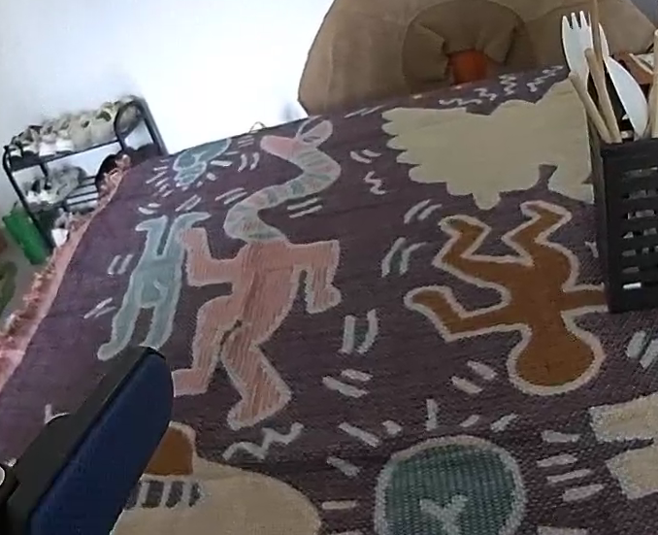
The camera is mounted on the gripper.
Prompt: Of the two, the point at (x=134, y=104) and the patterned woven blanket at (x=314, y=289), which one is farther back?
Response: point at (x=134, y=104)

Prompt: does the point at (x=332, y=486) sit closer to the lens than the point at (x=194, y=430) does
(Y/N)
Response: Y

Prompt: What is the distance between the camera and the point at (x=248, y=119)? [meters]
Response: 2.022

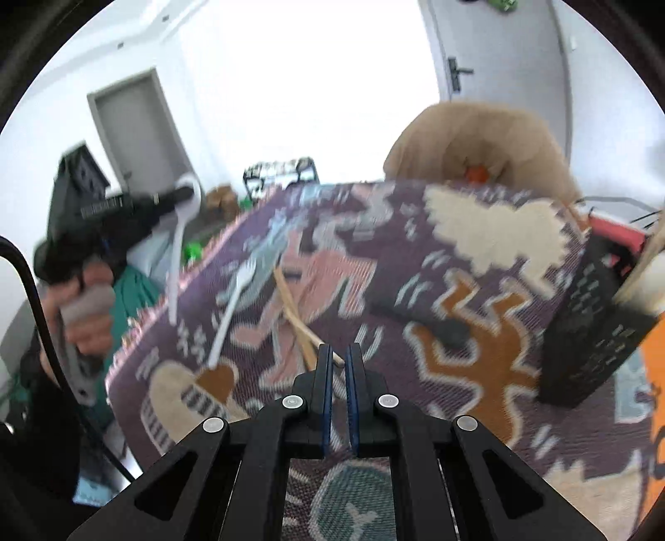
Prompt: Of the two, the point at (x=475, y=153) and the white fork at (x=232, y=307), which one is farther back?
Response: point at (x=475, y=153)

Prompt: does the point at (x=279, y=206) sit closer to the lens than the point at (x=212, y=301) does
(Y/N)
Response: N

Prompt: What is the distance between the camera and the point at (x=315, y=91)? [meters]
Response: 1.367

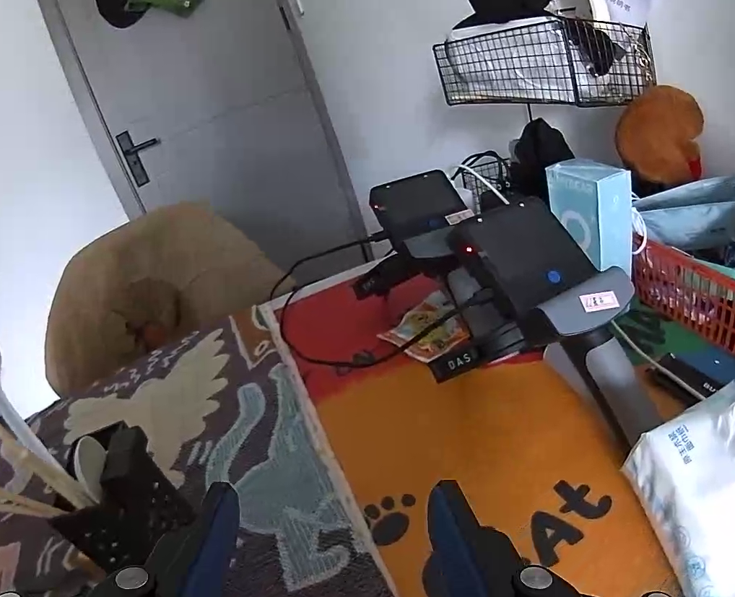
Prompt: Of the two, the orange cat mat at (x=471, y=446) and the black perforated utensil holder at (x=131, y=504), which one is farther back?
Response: orange cat mat

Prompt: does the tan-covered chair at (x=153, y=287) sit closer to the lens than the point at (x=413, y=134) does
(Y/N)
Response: Y

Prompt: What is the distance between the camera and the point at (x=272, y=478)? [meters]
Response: 0.314

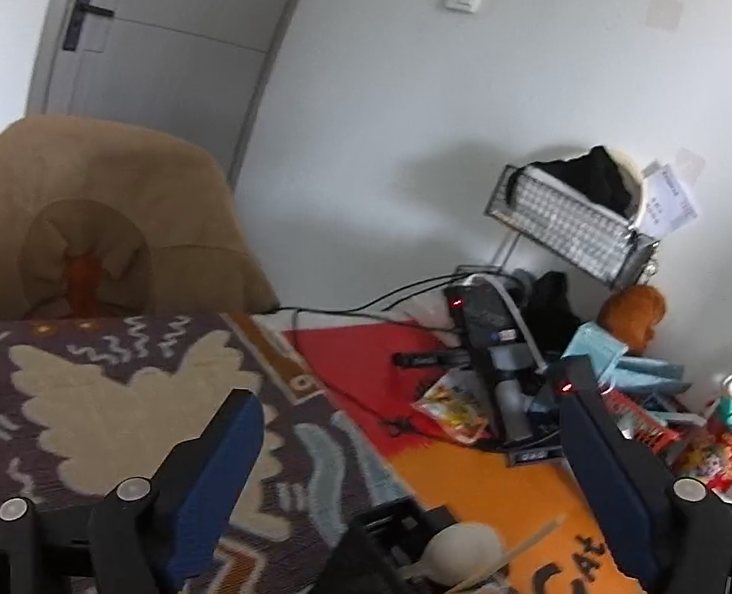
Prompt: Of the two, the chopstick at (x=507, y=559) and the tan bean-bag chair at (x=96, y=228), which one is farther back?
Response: tan bean-bag chair

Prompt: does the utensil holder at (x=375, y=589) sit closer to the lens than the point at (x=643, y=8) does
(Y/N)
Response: Y

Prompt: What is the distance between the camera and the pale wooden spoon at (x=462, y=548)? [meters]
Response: 0.212

